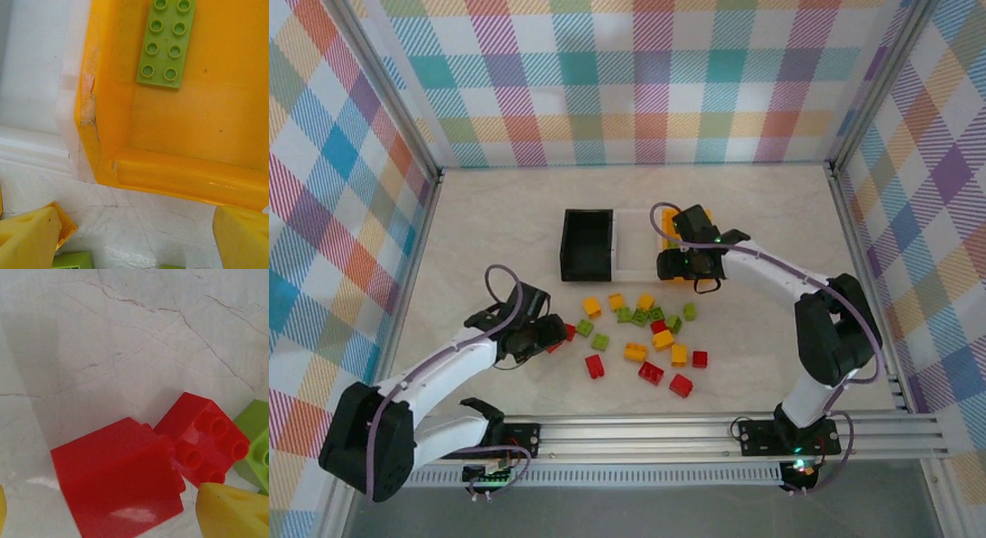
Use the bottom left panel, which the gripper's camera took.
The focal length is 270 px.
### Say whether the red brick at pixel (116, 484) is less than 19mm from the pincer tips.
yes

